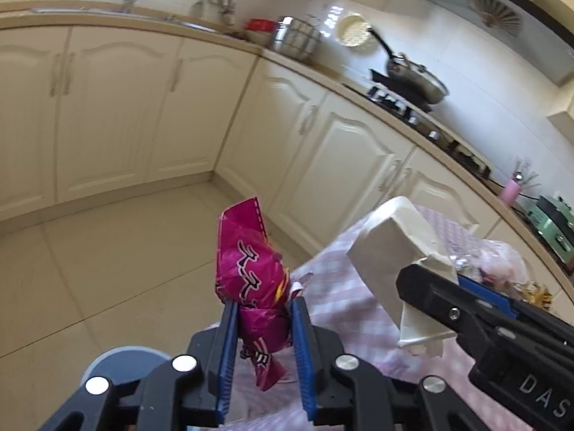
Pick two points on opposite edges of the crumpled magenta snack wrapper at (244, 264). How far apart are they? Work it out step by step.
Real span ≈ 7.1 cm
Edge pixels: (223, 212), (280, 350)
Apparent span = √((280 − 223)² + (350 − 212)²) = 149 px
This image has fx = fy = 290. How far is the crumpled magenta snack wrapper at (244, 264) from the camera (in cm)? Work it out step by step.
Distance from the camera = focal length × real span / apparent span = 290 × 7.1 / 149 = 13.8 cm
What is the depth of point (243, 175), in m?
1.459
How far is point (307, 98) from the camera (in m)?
1.117
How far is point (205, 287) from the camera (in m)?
1.069
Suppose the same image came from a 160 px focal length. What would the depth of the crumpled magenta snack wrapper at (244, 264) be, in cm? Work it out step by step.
Distance from the camera = focal length × real span / apparent span = 160 × 7.1 / 149 = 7.6 cm
